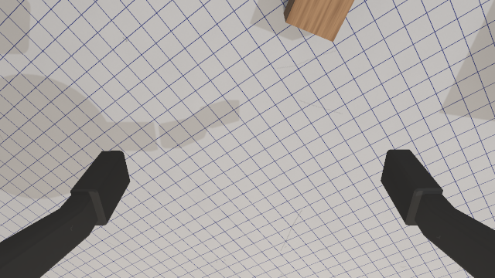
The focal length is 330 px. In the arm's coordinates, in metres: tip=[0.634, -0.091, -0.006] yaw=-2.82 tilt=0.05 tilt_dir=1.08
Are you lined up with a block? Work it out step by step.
Block: pixel (318, 15)
Spot straight below the gripper: (259, 76)
Offset right in the image ≈ 0.026 m
Offset up in the image ≈ 0.038 m
Image right, in the arm's axes = (cos(yaw), sin(yaw)) = (cos(-2.82), sin(-2.82)) = (-0.949, -0.316)
Image up, in the arm's axes = (-sin(yaw), cos(yaw)) = (0.316, -0.949)
Move = offset right * image right + offset up * image up = 0.026 * (-0.949, -0.316) + 0.038 * (0.316, -0.949) = (-0.013, -0.044) m
Target = tip + move = (0.634, -0.091) + (-0.013, -0.044) = (0.621, -0.135) m
Distance to move = sqrt((-0.013)^2 + (-0.044)^2) = 0.046 m
Lined up (within 0.02 m)? 0.046 >= 0.02, so no
